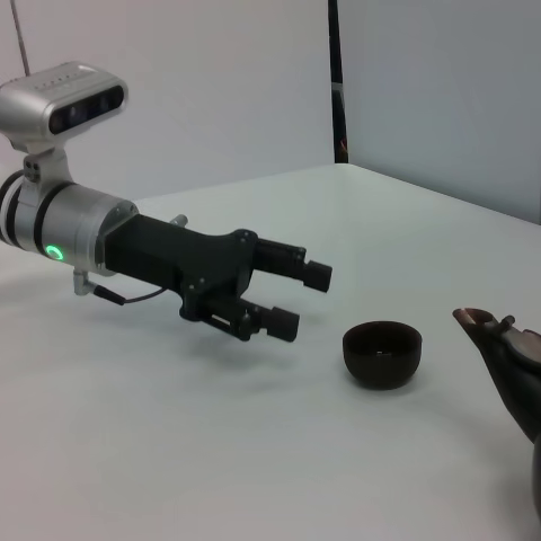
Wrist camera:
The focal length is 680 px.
<question>What is the depth value of the spout at (498,339)? Write numbers in words.</question>
<answer>Three hundred twelve millimetres.</answer>
<question>how wide would u say the cup at (384,353) is
Write numbers in words.</question>
<answer>Fifty millimetres.</answer>
